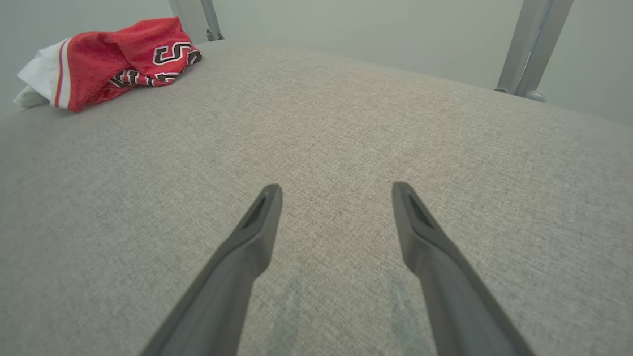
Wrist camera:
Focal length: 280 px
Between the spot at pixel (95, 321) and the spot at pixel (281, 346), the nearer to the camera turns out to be the spot at pixel (281, 346).
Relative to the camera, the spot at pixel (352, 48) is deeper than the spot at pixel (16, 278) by 548 mm.
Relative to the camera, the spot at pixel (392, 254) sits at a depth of 144 mm.
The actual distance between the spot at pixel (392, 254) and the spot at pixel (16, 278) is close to 231 mm.
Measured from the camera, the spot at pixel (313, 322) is 127 mm away.
